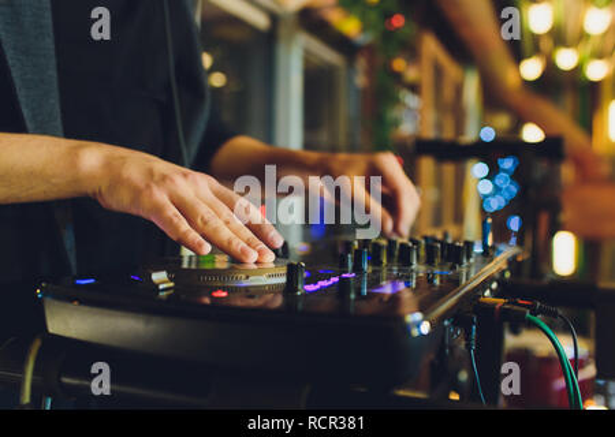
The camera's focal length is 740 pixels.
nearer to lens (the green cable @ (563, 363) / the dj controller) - the dj controller
